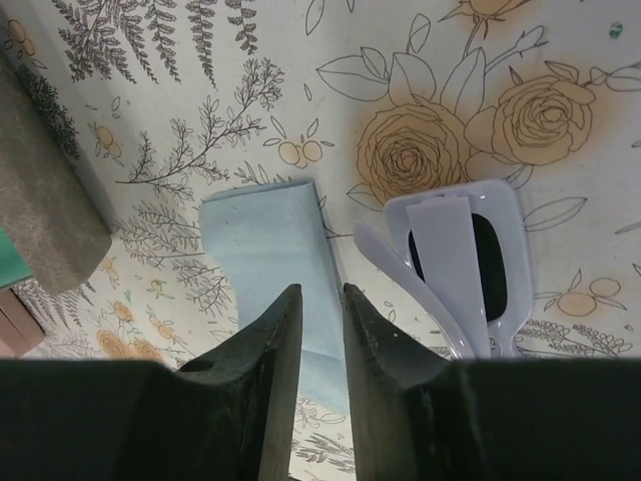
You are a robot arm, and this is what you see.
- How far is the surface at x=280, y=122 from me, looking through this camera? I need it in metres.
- 0.151 metres
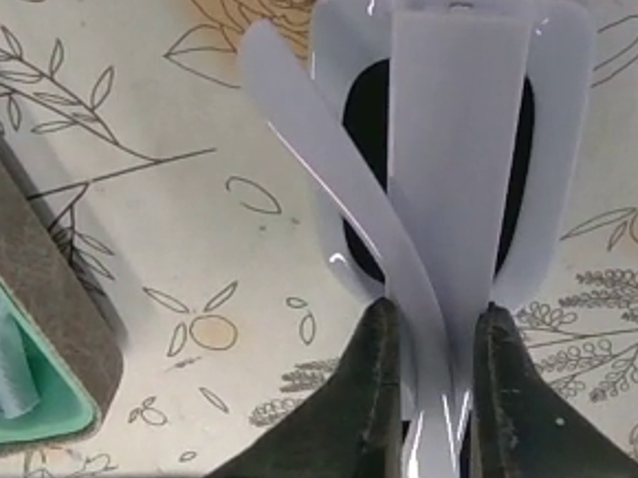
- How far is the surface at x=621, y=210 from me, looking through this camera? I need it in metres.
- 0.151 metres
